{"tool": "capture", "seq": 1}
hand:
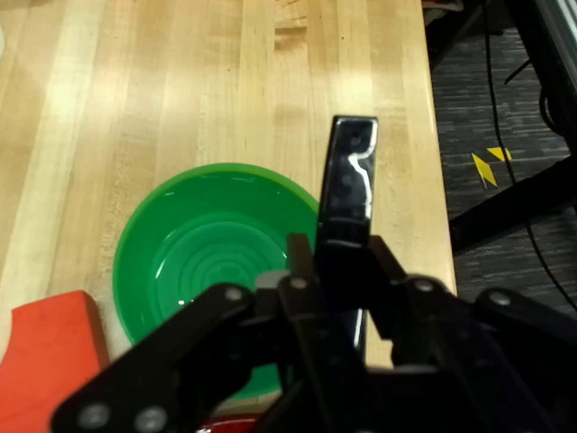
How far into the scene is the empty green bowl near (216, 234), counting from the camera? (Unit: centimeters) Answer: ~27.1cm
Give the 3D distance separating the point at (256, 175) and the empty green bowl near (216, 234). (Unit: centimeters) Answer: ~5.0cm
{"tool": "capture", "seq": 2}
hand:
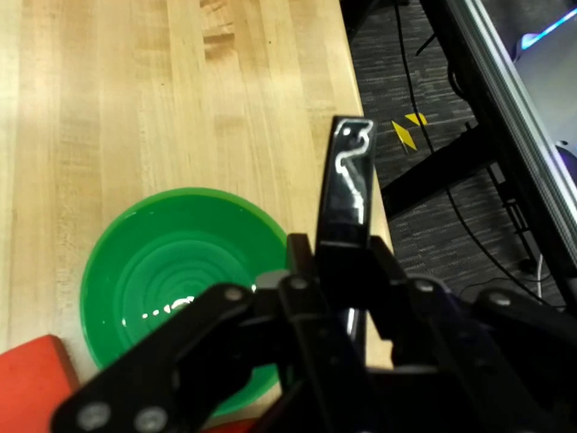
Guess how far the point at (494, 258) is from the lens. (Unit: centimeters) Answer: ~157.7cm
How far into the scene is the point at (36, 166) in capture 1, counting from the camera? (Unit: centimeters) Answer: ~27.6cm
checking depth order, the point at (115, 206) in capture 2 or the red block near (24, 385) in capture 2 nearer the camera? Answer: the red block near (24, 385) in capture 2
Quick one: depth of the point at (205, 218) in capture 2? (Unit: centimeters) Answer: ~26.6cm
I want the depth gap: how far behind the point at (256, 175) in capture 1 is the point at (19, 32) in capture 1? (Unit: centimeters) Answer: ~6.1cm
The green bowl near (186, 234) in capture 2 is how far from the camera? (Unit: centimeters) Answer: ~27.6cm
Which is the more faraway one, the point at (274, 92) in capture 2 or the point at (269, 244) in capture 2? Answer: the point at (274, 92) in capture 2
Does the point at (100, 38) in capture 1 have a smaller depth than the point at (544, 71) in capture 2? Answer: yes
